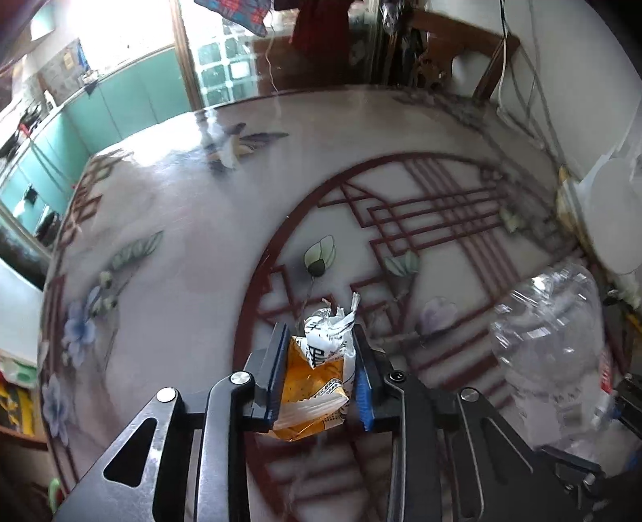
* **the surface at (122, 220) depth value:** 19 centimeters
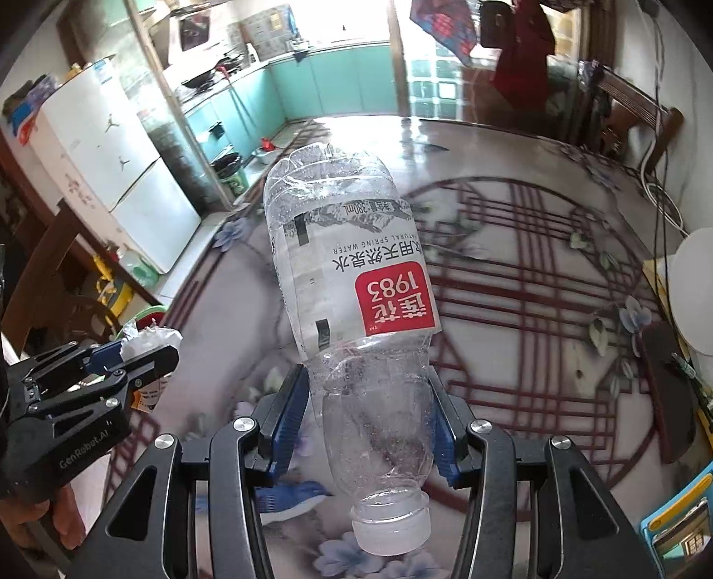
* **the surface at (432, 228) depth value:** 32 centimeters
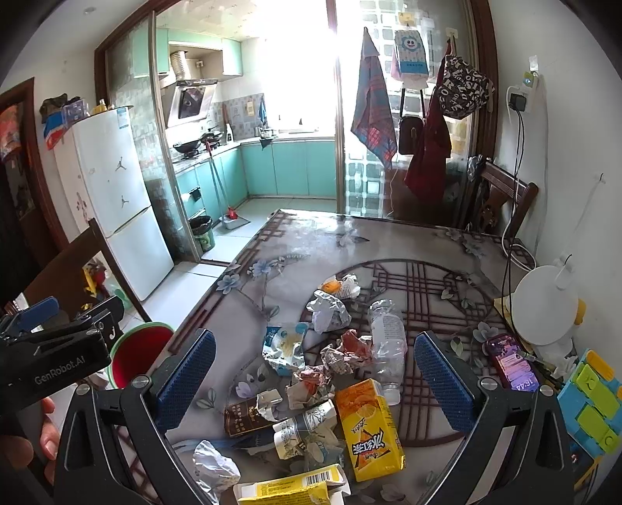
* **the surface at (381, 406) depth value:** 25 centimeters
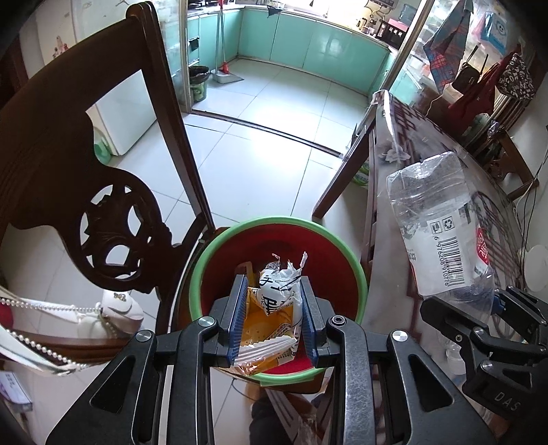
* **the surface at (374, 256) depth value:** 26 centimeters
